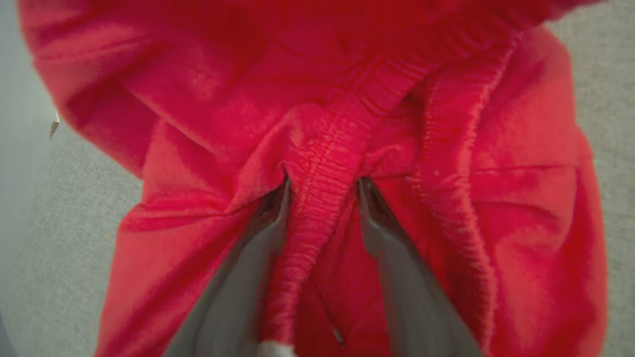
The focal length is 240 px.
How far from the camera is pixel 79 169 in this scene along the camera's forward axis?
0.456 feet

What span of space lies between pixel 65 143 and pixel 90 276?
3.50 inches

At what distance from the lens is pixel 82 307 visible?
0.114 m

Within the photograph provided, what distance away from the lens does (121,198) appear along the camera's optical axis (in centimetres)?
12.9

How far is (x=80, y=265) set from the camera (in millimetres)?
120

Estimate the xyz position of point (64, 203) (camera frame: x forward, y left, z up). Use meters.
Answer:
(0.134, 0.148, -0.019)

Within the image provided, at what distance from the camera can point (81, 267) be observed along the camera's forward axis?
120 millimetres

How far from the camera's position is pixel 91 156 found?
0.457 ft

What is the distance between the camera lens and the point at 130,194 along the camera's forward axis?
12.9 centimetres

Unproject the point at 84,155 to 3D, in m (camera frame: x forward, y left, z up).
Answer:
(0.141, 0.141, 0.009)

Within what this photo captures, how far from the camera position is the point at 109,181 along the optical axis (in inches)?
5.23

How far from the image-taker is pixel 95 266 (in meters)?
0.119

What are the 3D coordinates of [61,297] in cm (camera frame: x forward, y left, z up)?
(11.9, 13.4, -6.7)
